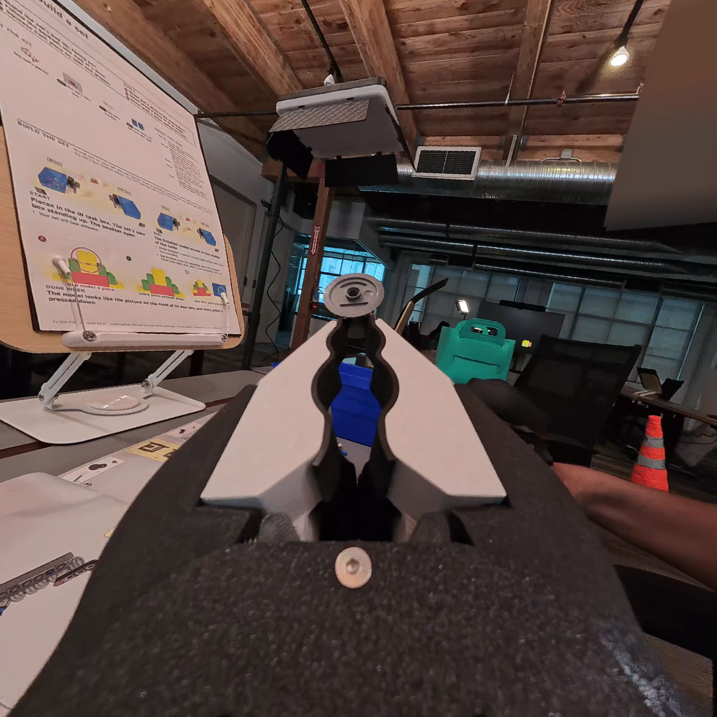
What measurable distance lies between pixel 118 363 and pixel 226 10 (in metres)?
3.251

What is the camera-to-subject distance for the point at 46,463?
316 millimetres

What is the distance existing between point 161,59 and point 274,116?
1370 mm

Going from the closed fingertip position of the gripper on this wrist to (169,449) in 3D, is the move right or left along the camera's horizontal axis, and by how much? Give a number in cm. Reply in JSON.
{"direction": "left", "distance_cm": 24.0}

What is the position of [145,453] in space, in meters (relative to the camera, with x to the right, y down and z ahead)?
(-0.255, 0.114, 0.360)

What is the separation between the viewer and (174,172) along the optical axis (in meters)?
0.502

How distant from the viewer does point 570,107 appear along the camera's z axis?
3038 mm

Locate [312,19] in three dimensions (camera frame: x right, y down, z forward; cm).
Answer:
(-40.3, -298.5, 264.9)

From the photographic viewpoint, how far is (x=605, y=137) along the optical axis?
3.321m

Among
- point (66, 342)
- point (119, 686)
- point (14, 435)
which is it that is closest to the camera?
point (119, 686)

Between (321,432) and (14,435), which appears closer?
(321,432)

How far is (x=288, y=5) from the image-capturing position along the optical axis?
2.650 meters

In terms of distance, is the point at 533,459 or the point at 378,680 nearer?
the point at 378,680

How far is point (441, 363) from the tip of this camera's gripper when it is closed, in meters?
1.296

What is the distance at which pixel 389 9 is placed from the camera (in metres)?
2.502

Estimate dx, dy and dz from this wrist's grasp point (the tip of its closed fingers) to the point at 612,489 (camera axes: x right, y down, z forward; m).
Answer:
(0.256, 0.147, 0.151)

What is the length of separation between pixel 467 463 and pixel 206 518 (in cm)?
5.8

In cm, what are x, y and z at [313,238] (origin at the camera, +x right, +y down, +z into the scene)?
(-70.2, -188.2, 473.1)

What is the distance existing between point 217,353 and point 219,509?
4.603 m

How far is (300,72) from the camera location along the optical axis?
3.391 metres

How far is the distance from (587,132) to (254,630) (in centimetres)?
487.1

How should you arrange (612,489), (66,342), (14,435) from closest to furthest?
(612,489)
(66,342)
(14,435)

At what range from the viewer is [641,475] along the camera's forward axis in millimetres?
1685

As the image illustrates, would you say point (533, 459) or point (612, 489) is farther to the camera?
point (612, 489)

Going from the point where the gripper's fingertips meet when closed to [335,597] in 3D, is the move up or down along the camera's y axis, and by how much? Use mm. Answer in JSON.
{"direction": "down", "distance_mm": 51}

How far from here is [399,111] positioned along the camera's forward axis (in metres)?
3.334

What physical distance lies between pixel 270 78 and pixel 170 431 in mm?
4127
